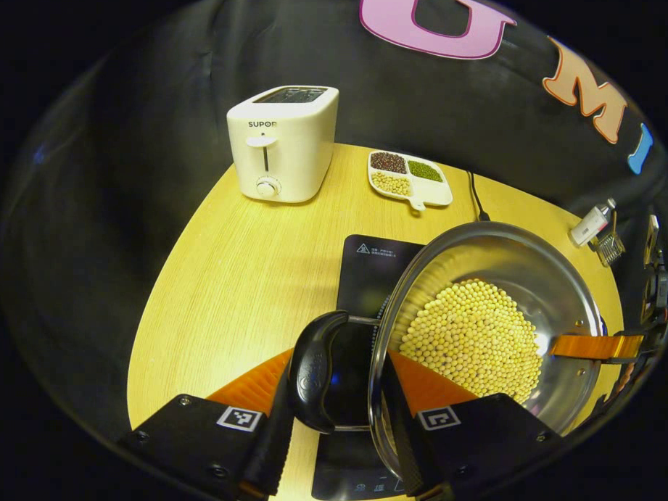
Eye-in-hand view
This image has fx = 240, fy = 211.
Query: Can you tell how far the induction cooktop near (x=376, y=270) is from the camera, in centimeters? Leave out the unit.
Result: 23.2
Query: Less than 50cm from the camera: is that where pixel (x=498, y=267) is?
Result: Yes.
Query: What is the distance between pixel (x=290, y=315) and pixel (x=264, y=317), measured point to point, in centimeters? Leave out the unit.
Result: 3.0
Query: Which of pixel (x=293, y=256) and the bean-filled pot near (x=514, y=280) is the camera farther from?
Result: pixel (x=293, y=256)
